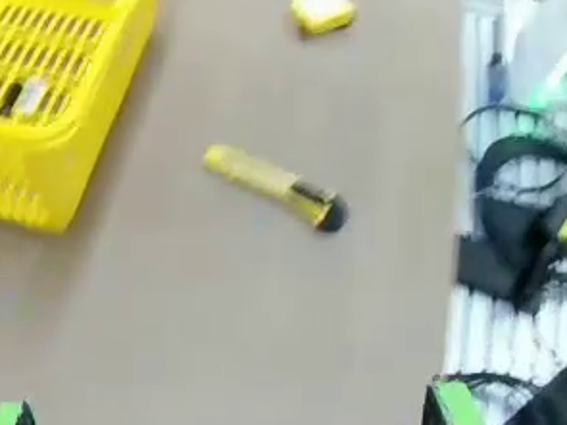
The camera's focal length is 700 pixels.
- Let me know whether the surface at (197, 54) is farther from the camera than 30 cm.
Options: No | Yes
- Yes
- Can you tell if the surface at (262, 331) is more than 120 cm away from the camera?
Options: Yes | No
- No
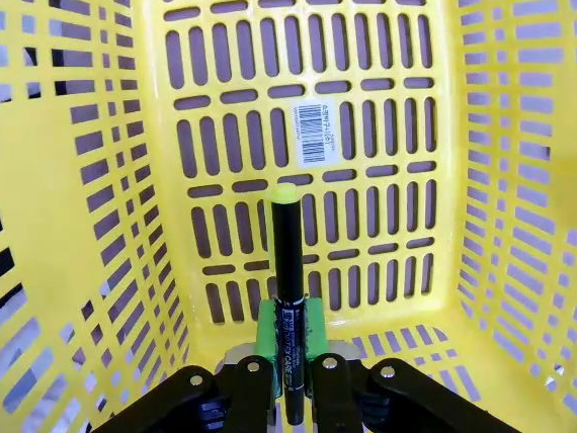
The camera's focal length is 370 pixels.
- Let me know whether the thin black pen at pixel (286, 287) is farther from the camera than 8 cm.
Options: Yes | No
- Yes
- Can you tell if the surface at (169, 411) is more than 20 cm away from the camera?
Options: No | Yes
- No
